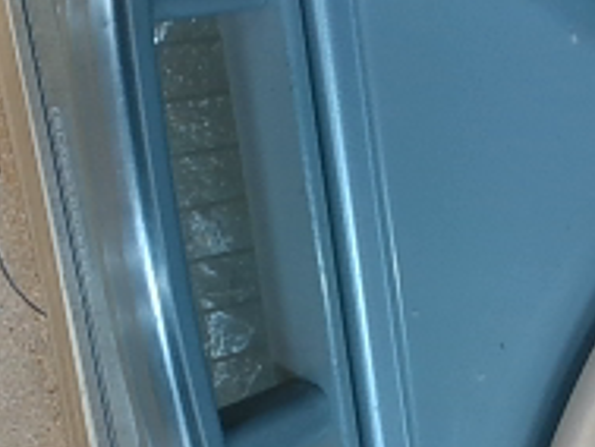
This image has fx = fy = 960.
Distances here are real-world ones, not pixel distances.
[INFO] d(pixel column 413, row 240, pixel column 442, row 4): 0.055 m
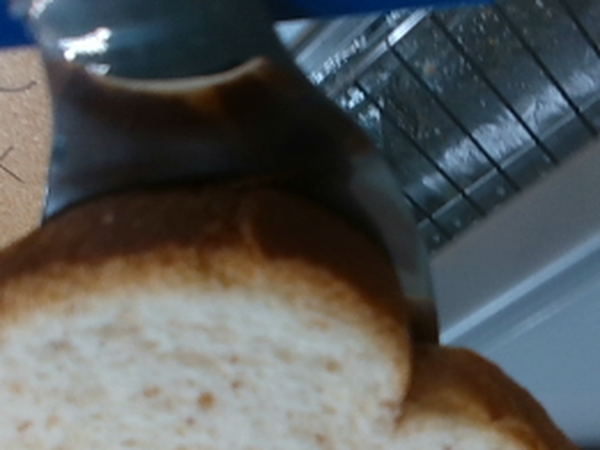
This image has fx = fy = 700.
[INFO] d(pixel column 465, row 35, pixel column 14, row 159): 0.278 m
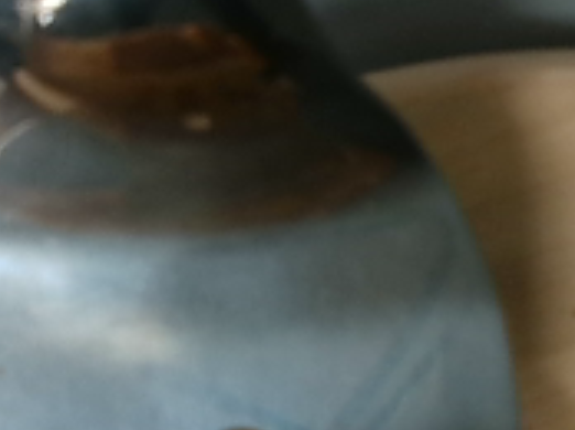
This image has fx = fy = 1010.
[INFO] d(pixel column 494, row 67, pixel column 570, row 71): 0.008 m
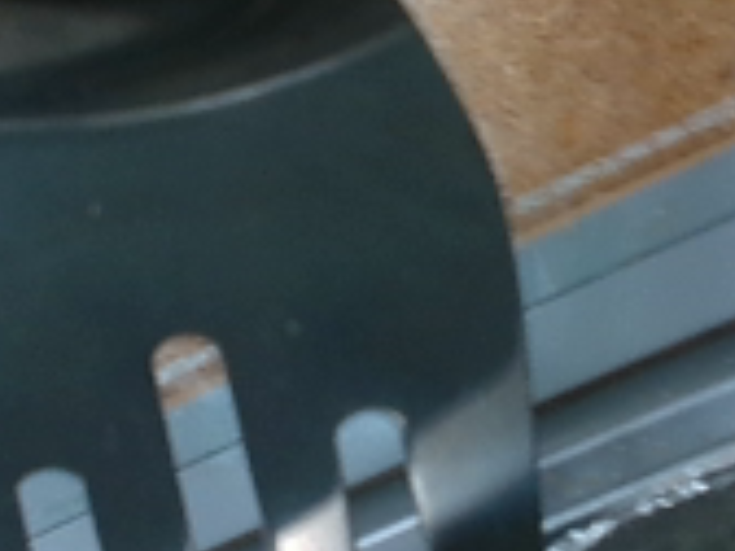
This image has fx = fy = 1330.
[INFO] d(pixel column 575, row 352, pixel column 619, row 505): 0.023 m
